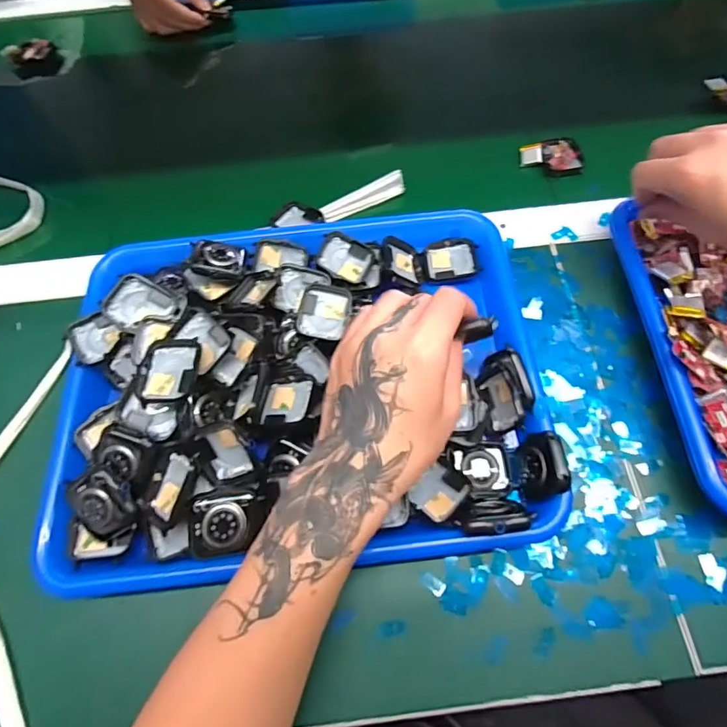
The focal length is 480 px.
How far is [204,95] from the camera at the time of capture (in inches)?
39.23

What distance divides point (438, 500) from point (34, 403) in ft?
0.999

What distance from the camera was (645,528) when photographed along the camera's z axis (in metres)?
0.330

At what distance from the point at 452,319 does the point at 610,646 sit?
0.710ft

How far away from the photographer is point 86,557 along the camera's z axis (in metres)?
0.325

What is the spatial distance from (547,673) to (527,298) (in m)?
0.246

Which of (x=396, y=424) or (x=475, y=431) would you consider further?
(x=475, y=431)

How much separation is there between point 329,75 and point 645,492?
962 mm

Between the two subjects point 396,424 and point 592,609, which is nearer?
point 396,424

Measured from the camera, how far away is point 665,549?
1.071 feet

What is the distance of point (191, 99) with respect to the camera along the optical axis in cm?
101.3

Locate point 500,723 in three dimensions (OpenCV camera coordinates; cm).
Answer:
(9.1, 22.8, 35.4)

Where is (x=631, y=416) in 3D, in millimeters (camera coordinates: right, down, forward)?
(194, 34, 354)

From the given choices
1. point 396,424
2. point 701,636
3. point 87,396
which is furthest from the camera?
point 87,396

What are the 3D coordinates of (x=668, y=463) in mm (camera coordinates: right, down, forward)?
(210, 64, 341)

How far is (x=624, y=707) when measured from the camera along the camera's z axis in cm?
40.0

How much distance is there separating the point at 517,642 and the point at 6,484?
35.9 cm

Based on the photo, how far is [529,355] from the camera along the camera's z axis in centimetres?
34.6

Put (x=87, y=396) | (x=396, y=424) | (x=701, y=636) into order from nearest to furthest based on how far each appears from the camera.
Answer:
(x=396, y=424) < (x=701, y=636) < (x=87, y=396)

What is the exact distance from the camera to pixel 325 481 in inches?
10.44

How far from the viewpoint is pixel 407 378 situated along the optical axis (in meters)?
0.255

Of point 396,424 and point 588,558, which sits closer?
point 396,424

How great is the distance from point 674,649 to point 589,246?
0.934 feet
